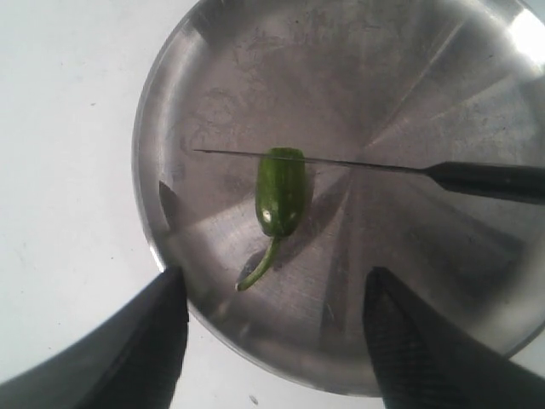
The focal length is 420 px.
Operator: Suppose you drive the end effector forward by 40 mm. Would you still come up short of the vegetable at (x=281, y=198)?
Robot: Yes.
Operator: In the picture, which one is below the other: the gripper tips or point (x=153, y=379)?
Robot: Point (x=153, y=379).
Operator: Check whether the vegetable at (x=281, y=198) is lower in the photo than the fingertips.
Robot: No.
